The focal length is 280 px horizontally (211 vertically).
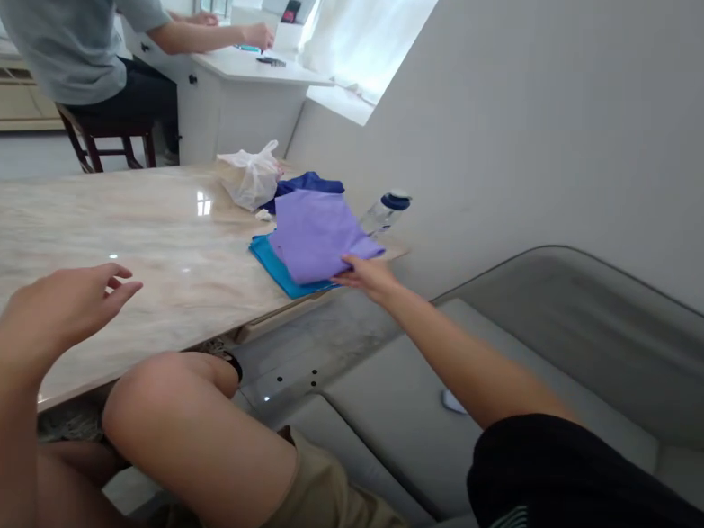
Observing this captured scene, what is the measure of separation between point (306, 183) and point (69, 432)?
3.359ft

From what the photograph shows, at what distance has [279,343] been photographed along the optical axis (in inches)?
40.06

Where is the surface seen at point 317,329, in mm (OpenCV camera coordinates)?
(-138, 354, 1120)

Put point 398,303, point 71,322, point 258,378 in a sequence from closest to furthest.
point 71,322, point 398,303, point 258,378

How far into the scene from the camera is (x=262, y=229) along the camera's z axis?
29.14 inches

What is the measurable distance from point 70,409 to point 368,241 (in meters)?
0.791

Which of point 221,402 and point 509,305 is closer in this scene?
point 221,402

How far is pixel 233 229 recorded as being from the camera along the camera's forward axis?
69.9 centimetres

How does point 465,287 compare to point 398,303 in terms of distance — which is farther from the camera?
point 465,287

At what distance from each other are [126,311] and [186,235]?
11.60 inches

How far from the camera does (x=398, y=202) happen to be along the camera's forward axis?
707mm

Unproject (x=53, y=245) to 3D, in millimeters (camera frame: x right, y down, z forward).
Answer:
(-612, -58, 448)

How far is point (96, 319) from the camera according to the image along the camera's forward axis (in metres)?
0.208

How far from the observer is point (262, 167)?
732mm

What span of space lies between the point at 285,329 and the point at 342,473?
76.2 cm

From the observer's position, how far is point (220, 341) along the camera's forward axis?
0.710 metres

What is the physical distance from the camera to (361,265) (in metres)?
0.517

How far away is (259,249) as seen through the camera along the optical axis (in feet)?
2.156

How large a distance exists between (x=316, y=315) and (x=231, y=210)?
0.686 meters

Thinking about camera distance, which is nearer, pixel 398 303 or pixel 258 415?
pixel 398 303

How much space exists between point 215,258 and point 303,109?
39.12 inches

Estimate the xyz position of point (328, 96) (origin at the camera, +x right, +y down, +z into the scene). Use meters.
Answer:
(-0.106, -0.893, 1.220)

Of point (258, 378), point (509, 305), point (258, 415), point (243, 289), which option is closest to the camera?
point (243, 289)
